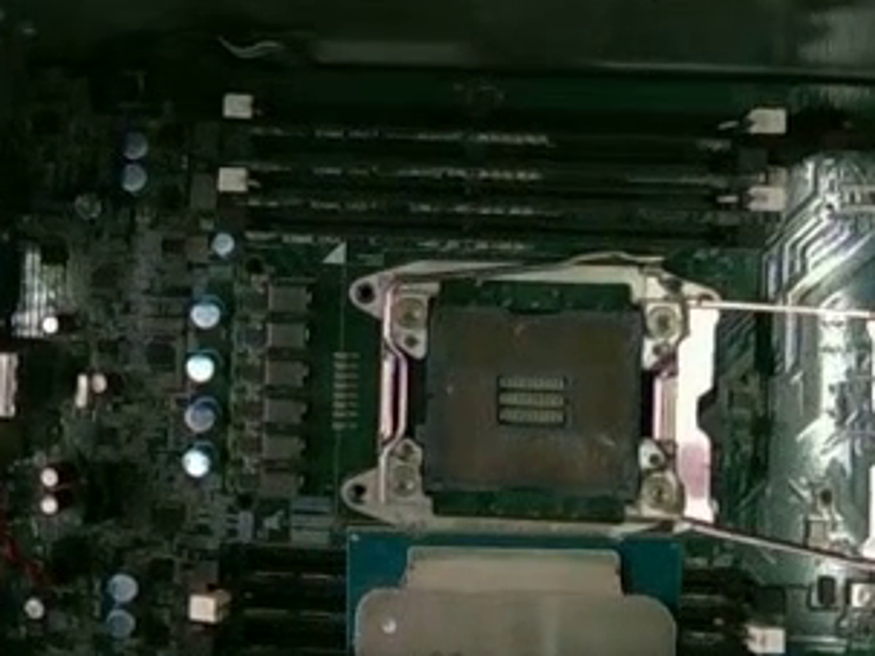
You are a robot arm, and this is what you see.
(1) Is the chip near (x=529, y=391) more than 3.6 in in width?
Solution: no
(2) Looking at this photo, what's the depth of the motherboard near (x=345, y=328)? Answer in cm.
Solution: Its depth is about 32.0 cm.
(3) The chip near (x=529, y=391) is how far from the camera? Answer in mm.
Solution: I'd say 315 mm.
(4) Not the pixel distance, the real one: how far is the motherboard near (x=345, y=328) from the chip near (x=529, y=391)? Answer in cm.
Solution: About 5.4 cm, straight-line.
